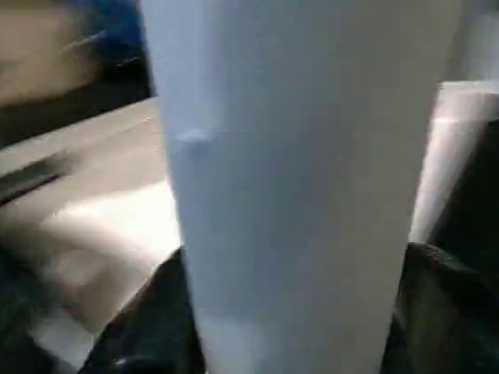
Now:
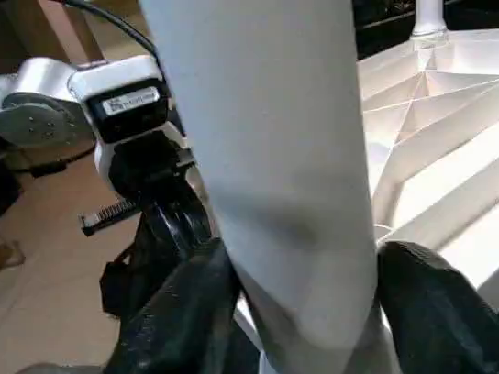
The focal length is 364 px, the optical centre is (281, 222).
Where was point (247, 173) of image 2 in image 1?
moved
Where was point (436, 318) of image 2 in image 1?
on the gripper
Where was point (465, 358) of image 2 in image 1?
on the gripper
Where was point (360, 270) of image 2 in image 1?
moved
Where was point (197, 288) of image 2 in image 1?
on the gripper
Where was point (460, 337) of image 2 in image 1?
on the gripper
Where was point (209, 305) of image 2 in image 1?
on the gripper
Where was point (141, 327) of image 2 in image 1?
on the gripper
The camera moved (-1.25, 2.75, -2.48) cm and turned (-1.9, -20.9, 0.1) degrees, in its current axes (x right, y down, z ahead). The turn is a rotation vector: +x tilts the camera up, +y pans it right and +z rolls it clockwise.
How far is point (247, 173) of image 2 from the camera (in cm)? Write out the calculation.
In image 1: it moved, so can't triangulate
Depth ≈ 7.2 cm
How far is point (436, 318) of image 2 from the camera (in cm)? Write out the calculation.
In image 1: it moves with the camera, so can't triangulate
Depth ≈ 7.2 cm
